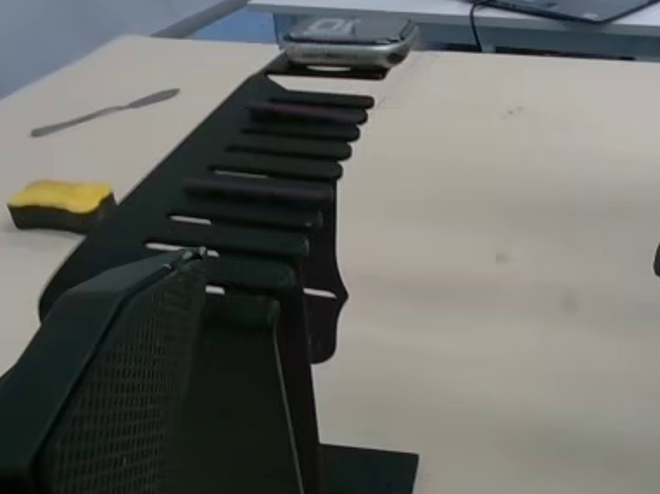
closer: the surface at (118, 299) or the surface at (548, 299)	surface at (118, 299)
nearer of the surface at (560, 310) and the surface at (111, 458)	surface at (111, 458)
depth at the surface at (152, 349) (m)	0.08
